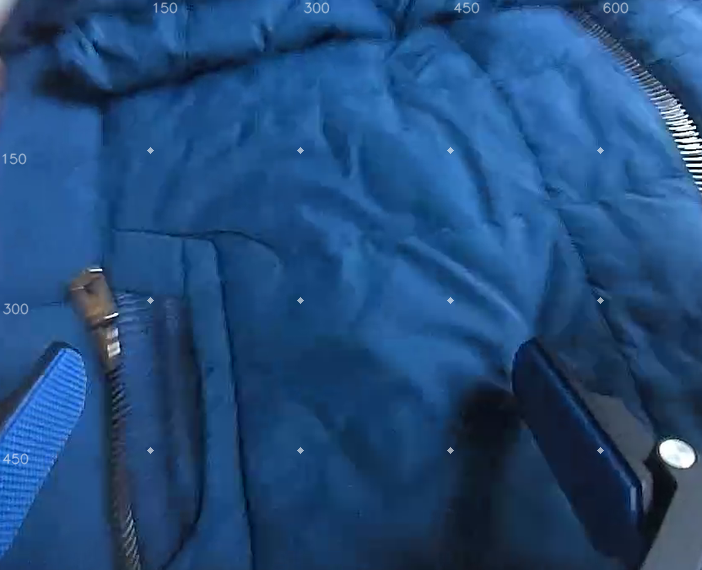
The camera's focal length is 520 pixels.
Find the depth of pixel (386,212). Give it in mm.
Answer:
138 millimetres
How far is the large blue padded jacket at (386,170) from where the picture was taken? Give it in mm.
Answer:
144 millimetres
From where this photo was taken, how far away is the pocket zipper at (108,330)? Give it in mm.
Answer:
134 millimetres
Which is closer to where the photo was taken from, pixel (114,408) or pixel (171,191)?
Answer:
Pixel (114,408)
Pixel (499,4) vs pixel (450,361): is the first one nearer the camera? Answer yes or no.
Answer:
No
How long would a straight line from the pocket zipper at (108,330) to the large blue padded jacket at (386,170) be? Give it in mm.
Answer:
90 millimetres
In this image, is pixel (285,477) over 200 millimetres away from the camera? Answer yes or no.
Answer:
No
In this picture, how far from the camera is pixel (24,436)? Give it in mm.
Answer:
81 millimetres
